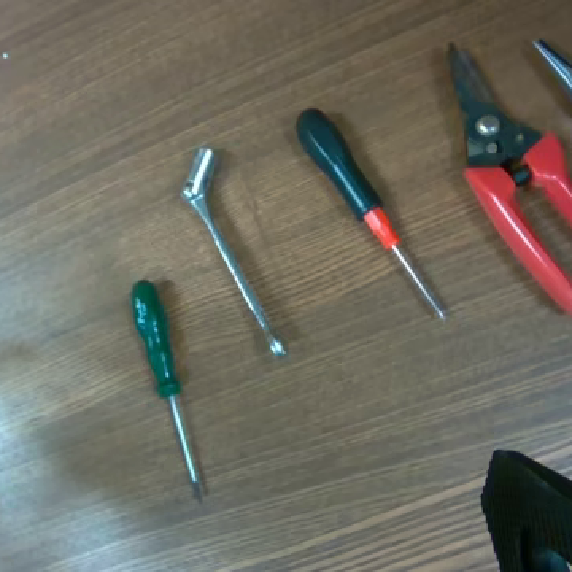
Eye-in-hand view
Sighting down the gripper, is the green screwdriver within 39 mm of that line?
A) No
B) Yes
A
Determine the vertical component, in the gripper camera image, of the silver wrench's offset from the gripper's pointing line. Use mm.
Up 2 mm
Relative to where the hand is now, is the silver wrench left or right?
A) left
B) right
A
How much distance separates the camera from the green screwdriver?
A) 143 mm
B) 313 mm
B
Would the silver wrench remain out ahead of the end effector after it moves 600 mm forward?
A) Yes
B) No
B
